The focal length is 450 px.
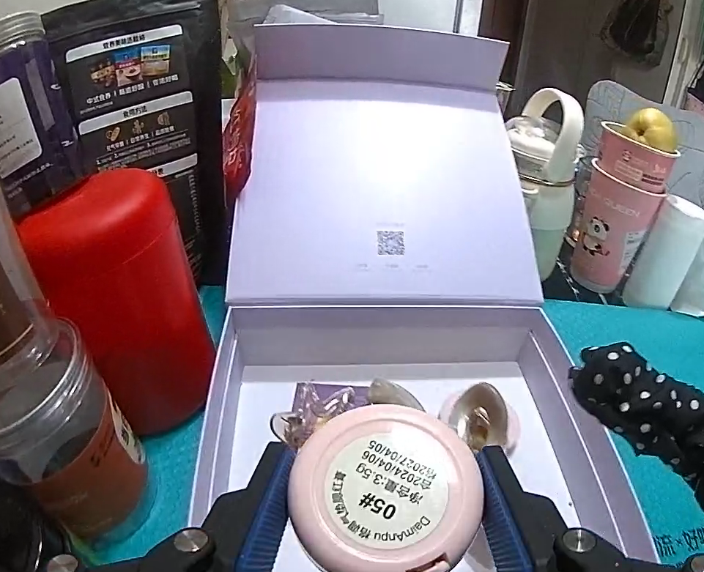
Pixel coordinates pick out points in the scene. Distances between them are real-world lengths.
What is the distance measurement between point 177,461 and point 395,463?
0.678ft

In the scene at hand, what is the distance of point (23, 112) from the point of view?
18.6cm

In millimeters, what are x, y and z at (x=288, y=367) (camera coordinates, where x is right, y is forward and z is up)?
(-46, 319, -58)

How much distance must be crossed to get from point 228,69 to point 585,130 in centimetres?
69.0

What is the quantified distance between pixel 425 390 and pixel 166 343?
0.177m

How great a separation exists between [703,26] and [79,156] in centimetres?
205.7

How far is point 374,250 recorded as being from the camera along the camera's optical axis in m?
0.309

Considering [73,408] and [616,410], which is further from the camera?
[73,408]

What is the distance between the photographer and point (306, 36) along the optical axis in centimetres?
34.5

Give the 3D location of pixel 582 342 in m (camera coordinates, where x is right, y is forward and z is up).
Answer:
(0.199, 0.351, -0.045)

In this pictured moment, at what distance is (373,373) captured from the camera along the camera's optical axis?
318 mm

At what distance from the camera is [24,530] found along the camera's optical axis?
0.134 m

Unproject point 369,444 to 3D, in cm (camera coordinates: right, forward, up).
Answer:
(0.4, 10.5, -3.9)

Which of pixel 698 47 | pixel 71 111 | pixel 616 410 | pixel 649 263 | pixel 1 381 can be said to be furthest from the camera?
pixel 698 47

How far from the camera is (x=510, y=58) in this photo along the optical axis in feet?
10.767

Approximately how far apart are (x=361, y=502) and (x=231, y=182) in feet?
0.925

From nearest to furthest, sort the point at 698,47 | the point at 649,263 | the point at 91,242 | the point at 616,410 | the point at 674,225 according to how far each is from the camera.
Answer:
the point at 616,410
the point at 91,242
the point at 674,225
the point at 649,263
the point at 698,47

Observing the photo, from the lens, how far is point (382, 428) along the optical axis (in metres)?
0.108

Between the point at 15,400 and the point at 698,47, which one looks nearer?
the point at 15,400

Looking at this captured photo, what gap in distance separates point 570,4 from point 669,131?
2927mm

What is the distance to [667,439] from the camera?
0.106 metres

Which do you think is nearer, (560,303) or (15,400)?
(15,400)

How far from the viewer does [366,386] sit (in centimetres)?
29.0
